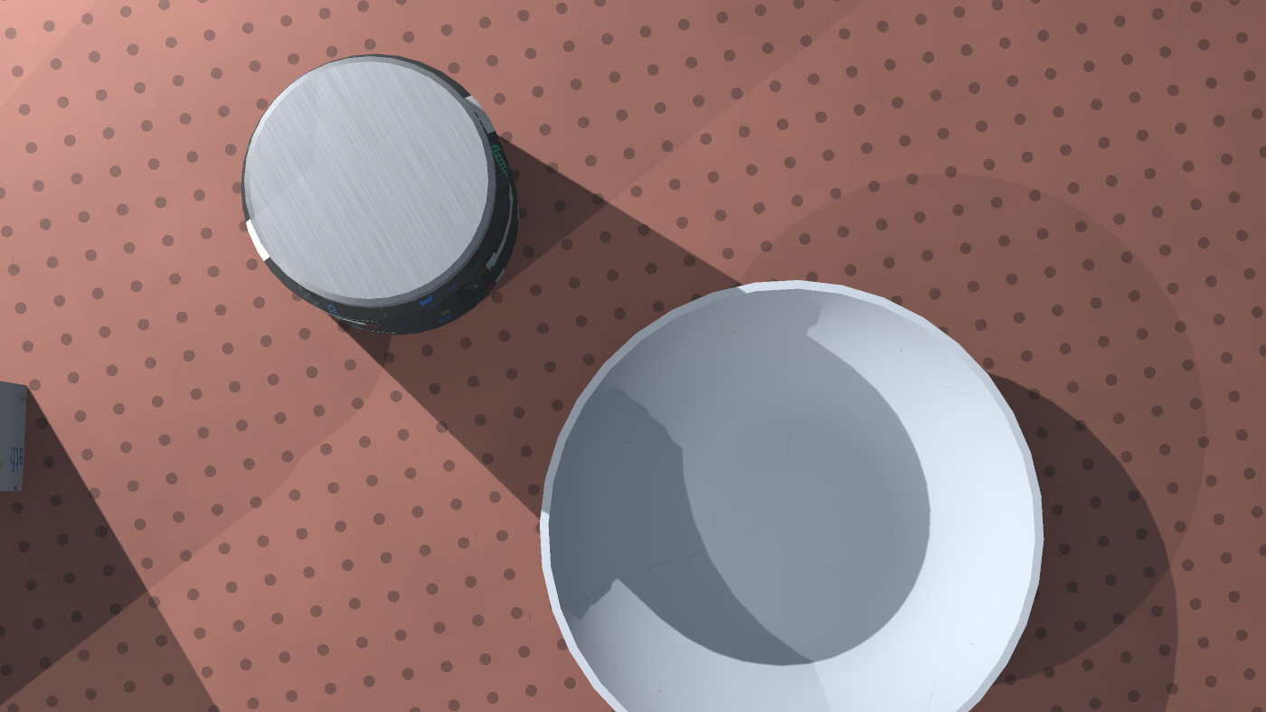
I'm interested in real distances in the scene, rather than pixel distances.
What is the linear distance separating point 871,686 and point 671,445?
110 mm

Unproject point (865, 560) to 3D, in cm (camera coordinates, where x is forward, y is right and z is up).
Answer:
(103.9, 8.3, -7.3)

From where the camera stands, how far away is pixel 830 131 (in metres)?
1.049

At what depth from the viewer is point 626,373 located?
3.341ft

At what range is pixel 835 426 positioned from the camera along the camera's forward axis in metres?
1.041

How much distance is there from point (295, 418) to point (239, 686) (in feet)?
0.319

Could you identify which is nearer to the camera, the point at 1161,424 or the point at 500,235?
the point at 500,235

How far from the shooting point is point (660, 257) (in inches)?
41.23

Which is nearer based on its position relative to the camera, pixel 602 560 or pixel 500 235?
pixel 500 235

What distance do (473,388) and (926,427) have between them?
6.36 inches

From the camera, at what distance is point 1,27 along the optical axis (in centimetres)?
105.1

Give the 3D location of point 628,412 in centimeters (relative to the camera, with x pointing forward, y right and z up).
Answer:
(102.7, -0.2, -2.0)

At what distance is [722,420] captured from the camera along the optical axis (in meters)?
1.041

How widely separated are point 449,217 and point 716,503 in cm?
17.2

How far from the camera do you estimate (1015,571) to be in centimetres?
101.5

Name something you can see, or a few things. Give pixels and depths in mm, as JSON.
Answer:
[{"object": "jar", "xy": [381, 194], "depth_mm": 927}]

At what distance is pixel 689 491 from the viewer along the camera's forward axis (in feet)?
3.410
